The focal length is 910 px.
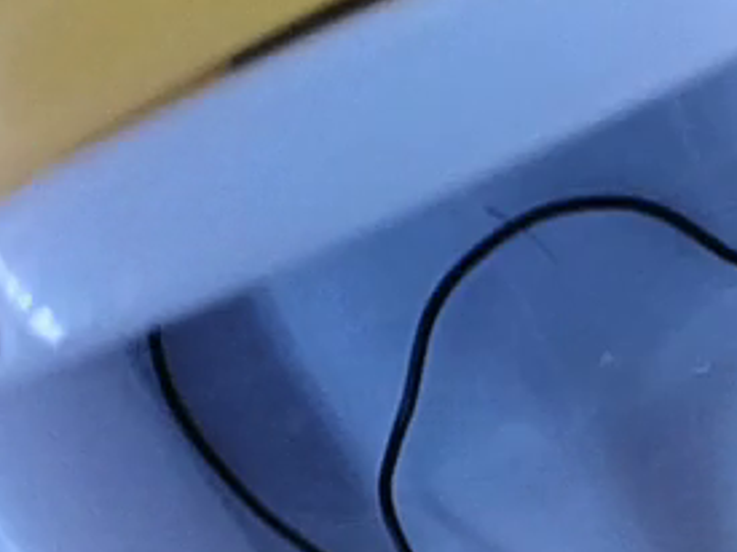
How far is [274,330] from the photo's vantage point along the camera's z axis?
0.134m

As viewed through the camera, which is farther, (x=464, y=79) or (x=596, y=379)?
(x=596, y=379)

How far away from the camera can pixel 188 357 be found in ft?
0.447

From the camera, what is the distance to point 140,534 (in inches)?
4.64

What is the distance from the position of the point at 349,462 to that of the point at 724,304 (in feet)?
0.202

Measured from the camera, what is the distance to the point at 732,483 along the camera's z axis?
0.446 ft

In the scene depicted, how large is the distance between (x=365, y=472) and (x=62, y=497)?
50 millimetres

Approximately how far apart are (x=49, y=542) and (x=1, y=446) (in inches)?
0.50

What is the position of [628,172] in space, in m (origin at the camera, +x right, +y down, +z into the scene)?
(0.036, -0.014, 0.122)

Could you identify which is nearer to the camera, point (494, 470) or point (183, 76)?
point (183, 76)

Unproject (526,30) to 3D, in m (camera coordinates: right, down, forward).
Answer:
(0.008, -0.012, 0.044)

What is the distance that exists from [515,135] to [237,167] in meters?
0.015

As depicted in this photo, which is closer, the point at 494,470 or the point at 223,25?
the point at 223,25

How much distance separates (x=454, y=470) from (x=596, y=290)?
1.42 inches

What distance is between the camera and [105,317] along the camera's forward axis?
0.169 ft

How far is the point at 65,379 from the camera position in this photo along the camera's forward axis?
0.385ft

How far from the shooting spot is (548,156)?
12.2 centimetres

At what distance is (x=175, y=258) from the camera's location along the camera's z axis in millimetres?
50

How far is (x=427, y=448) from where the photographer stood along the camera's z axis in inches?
5.44

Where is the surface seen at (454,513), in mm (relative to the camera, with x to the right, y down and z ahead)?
(13, 38, 142)

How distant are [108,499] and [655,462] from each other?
81 millimetres
